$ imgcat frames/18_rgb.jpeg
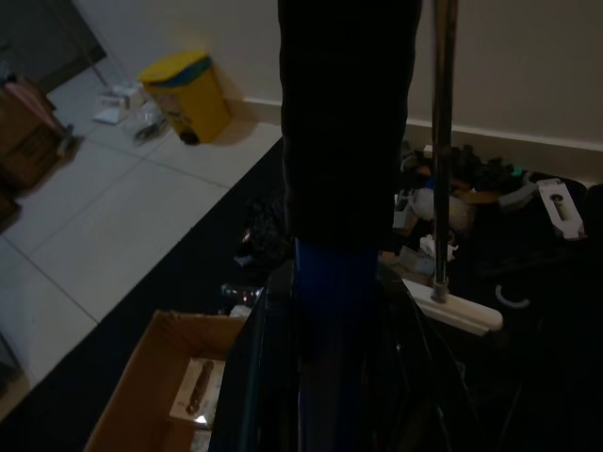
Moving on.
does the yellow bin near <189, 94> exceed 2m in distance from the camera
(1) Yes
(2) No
(2) No
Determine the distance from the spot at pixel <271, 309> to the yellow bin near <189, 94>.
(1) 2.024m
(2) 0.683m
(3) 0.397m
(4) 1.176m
(4) 1.176m
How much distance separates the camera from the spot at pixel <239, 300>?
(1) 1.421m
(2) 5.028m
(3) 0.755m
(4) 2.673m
(3) 0.755m
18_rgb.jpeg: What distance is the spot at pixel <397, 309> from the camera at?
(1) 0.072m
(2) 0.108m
(1) 0.072m
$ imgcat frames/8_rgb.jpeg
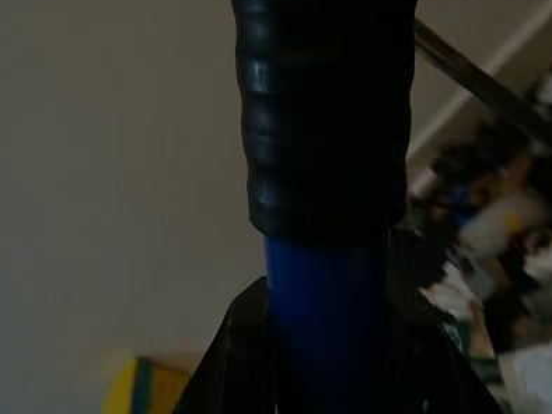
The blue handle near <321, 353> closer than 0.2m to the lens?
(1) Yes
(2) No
(1) Yes
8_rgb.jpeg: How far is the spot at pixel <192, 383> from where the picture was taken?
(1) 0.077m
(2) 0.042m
(1) 0.077m
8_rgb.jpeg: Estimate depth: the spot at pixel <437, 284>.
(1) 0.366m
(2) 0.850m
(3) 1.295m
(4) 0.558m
(2) 0.850m
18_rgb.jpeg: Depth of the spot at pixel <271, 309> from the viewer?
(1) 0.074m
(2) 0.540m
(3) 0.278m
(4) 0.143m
(1) 0.074m
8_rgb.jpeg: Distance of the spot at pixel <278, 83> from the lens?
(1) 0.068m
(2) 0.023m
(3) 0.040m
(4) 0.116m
(1) 0.068m
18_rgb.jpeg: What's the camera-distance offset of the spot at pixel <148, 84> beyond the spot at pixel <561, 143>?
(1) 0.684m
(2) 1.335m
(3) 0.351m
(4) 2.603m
(3) 0.351m
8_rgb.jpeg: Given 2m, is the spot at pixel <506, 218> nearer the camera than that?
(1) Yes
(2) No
(1) Yes
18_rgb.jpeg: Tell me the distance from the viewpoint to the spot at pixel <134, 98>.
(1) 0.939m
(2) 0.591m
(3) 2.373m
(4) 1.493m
(4) 1.493m
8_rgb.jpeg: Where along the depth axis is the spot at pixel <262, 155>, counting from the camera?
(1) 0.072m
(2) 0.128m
(1) 0.072m
